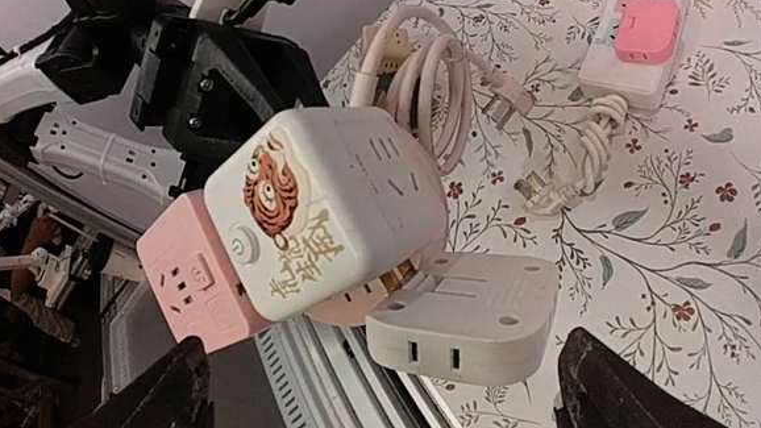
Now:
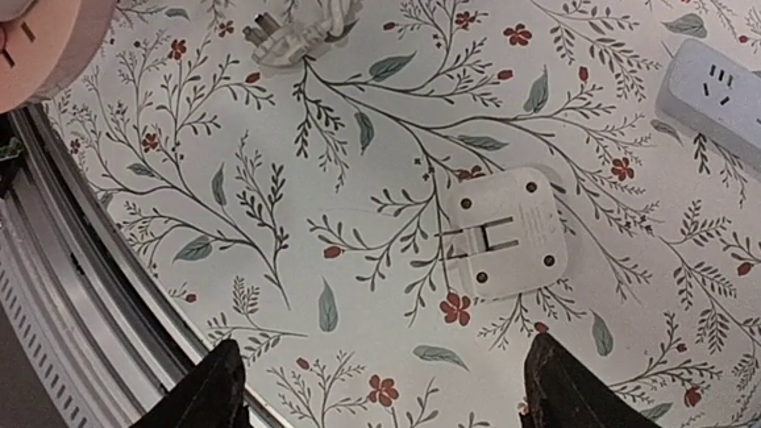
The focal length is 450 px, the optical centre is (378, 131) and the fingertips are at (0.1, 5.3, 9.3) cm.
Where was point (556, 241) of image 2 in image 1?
[739, 363]
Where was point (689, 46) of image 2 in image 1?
out of view
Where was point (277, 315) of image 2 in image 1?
[519, 406]
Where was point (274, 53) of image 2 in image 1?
[540, 205]
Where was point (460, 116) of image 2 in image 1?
[678, 261]
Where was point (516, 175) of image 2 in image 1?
[716, 310]
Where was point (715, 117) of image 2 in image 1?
out of view
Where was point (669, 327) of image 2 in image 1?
out of view
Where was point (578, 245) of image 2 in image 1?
[756, 368]
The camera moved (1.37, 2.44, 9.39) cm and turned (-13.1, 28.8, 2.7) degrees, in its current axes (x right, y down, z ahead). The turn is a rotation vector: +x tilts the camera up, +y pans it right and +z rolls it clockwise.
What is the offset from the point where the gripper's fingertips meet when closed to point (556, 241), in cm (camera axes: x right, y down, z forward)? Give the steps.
Match in image 1: (739, 363)
Lens distortion: too large to triangulate
Estimated depth ≈ 21.6 cm
Right of the camera ≈ 9.2 cm
Down from the camera ≈ 5.7 cm
Offset = (right, down, depth) - fingertips = (9.2, 5.7, 21.6) - (0.1, 5.3, 9.3) = (9.1, 0.4, 12.3) cm
Would closing now pinch that exact spot? no
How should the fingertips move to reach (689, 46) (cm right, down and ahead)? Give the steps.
Match in image 1: out of view, so can't triangulate
Estimated depth ≈ 21.6 cm
Right of the camera ≈ 18.1 cm
Down from the camera ≈ -4.9 cm
Offset = (right, down, depth) - fingertips = (18.1, -4.9, 21.6) - (0.1, 5.3, 9.3) = (18.0, -10.2, 12.3) cm
Would closing now pinch that exact spot? no
